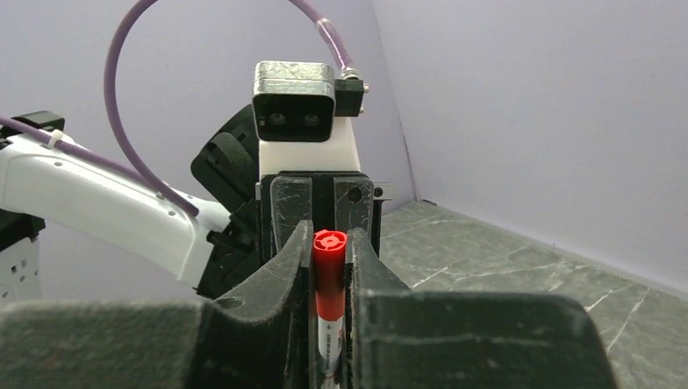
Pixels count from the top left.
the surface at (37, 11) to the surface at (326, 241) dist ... 28.0 inches.
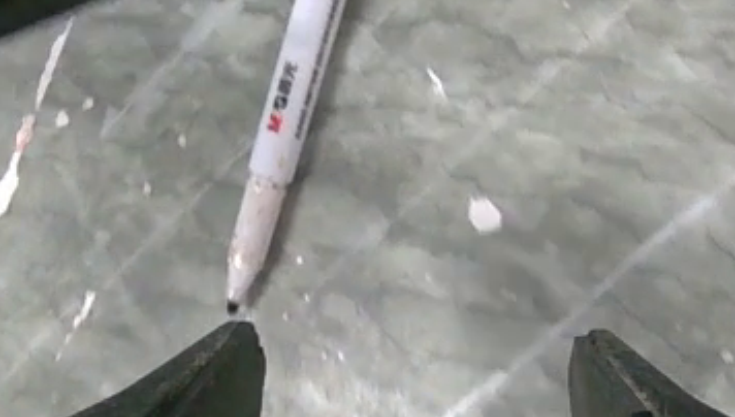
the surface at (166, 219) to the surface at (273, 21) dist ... 2.1 inches.
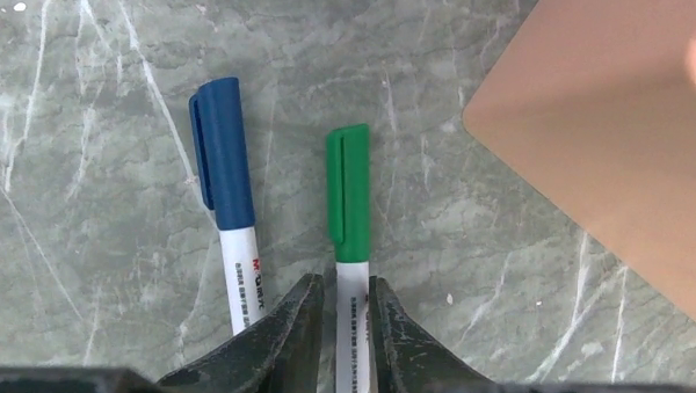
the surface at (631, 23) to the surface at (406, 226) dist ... 3.4 inches.
